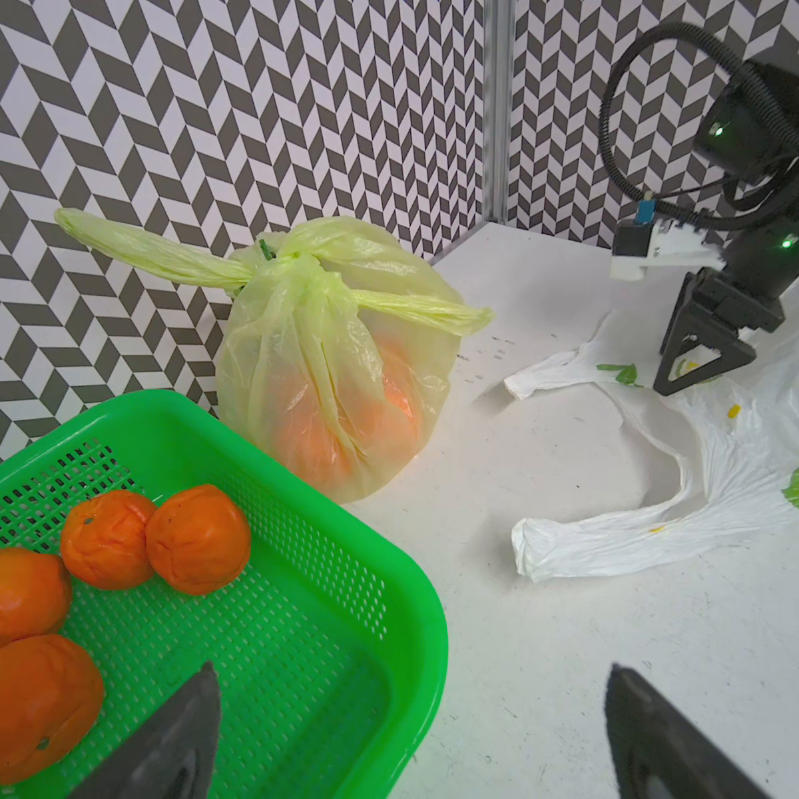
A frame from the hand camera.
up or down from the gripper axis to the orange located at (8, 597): down
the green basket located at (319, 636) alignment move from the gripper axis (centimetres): left by 5.1 / down by 19.5
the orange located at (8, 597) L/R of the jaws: left
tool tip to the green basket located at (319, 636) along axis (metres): 0.170
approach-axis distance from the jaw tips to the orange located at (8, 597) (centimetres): 16.5
